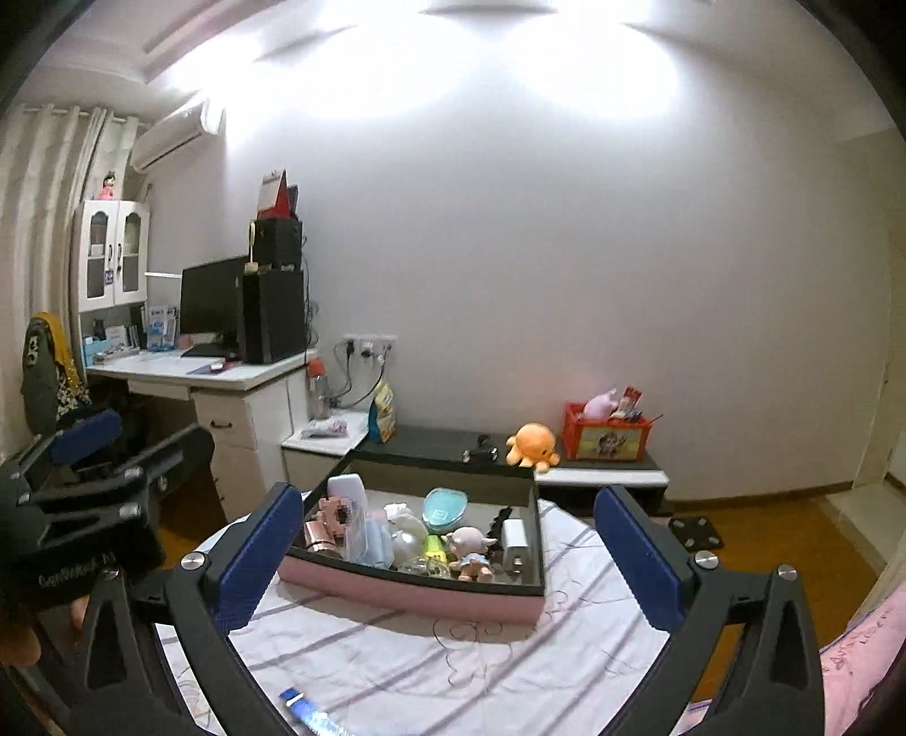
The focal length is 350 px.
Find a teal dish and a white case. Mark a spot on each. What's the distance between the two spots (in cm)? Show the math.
Teal dish: at (445, 506), depth ≈ 41.6 cm
White case: at (347, 490), depth ≈ 41.5 cm
Gap across the image ≈ 12.5 cm
Depth gap = 41.6 - 41.5 = 0.1 cm
Distance = sqrt(gap across the image^2 + depth gap^2) = sqrt(12.5^2 + 0.1^2) = 12.5 cm
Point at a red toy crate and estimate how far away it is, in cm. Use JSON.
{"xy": [606, 433], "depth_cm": 119.3}
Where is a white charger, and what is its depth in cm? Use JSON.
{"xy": [514, 535], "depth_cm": 35.4}
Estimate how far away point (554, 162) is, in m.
1.146
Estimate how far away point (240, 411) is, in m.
1.031
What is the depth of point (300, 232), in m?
1.274
